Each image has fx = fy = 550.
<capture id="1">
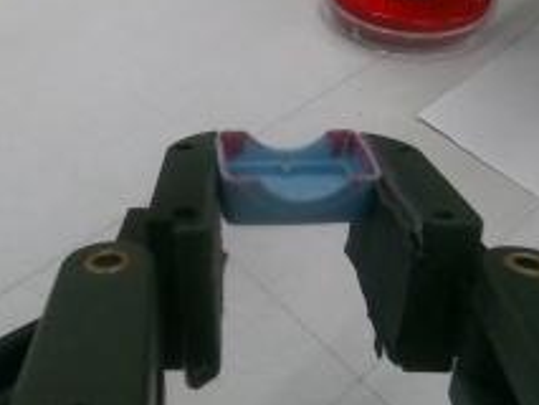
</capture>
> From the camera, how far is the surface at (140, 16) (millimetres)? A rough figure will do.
Its depth is about 262 mm.
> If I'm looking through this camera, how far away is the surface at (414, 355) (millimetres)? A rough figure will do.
Maybe 91 mm.
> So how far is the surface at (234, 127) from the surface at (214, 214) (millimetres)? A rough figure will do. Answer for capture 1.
Roughly 130 mm in a straight line.
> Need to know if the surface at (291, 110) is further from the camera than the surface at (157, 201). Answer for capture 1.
Yes
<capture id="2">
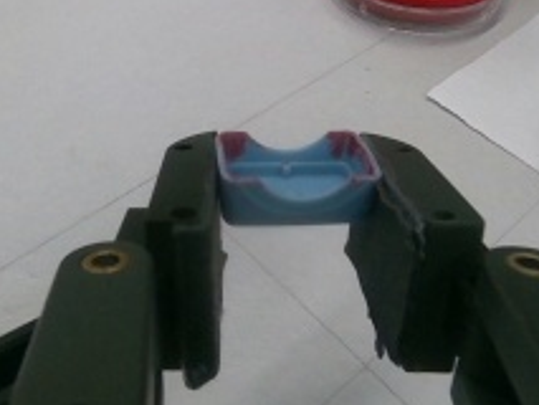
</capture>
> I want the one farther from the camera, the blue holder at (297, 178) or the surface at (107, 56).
The surface at (107, 56).
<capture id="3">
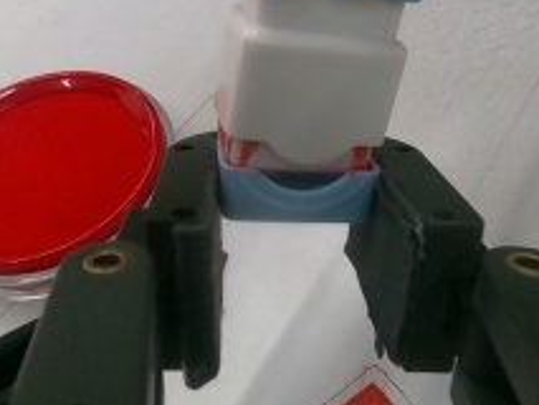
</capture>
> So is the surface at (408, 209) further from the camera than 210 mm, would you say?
No
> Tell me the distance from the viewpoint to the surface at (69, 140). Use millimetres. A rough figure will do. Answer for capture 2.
The camera is 191 mm from the surface at (69, 140).
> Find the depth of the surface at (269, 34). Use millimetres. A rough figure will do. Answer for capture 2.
Depth: 234 mm.
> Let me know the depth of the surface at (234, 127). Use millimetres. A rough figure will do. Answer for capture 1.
Roughly 213 mm from the viewpoint.
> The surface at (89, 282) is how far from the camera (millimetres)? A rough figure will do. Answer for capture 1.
The camera is 72 mm from the surface at (89, 282).
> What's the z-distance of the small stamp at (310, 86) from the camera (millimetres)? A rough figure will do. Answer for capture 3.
91 mm, roughly.
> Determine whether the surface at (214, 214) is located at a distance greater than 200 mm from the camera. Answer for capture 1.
No
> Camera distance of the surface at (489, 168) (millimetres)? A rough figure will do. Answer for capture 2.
I'd estimate 190 mm.
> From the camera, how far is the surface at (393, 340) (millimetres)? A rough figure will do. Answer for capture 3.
The surface at (393, 340) sits about 89 mm away.
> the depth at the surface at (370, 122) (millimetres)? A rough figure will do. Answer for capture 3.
Looks like 96 mm.
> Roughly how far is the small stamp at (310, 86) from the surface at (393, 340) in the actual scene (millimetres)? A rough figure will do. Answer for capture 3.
~43 mm
